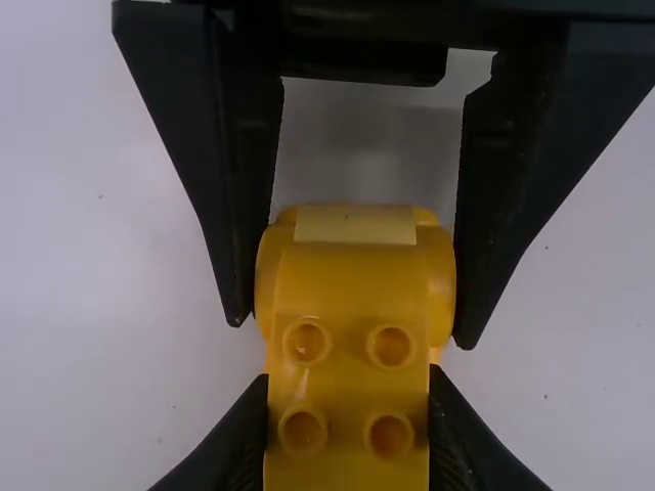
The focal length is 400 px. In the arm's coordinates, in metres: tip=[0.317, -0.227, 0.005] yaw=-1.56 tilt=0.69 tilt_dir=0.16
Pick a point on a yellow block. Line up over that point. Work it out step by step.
Yellow block: pixel (353, 306)
Going straight down, the gripper lands at: (338, 394)
Gap right in the picture ≈ 0.006 m
Gap up in the picture ≈ 0.019 m
Picture right, in the arm's axes = (cos(yaw), sin(yaw)) = (cos(-1.56), sin(-1.56)) = (0.011, -1.000)
Picture up, in the arm's axes = (-sin(yaw), cos(yaw)) = (1.000, 0.011)
Move = gap right × picture right + gap up × picture up = 0.006 × (0.011, -1.000) + 0.019 × (1.000, 0.011) = (0.019, -0.006) m
Target = tip + move = (0.317, -0.227) + (0.019, -0.006) = (0.336, -0.233) m
Distance to move = √(0.019² + (-0.006)²) = 0.01992 m
Lined up before moving (within 0.02 m)? 0.01992 < 0.02, so yes
